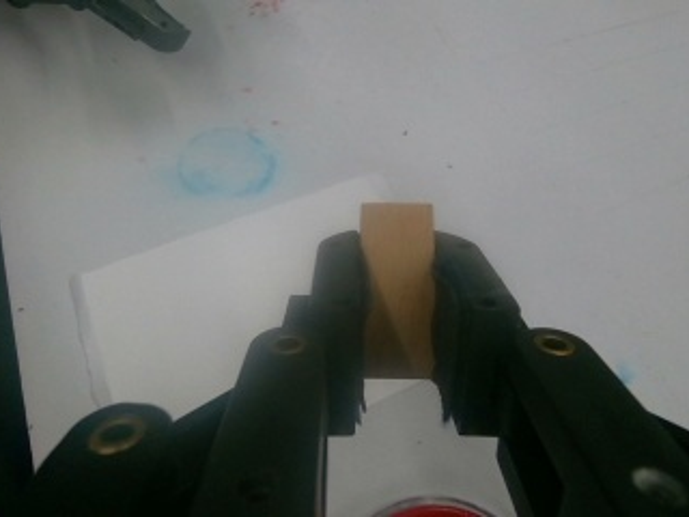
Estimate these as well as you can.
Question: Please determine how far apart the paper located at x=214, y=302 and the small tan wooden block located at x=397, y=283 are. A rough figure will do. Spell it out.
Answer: thirteen centimetres

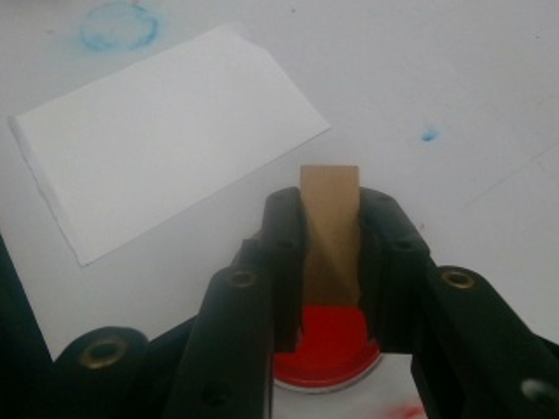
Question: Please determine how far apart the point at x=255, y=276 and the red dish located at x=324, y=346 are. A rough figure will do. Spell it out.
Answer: ten centimetres

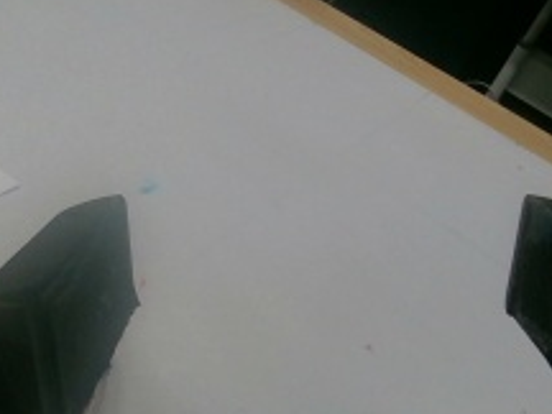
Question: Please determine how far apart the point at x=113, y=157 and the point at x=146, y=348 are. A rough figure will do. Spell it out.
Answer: eleven centimetres

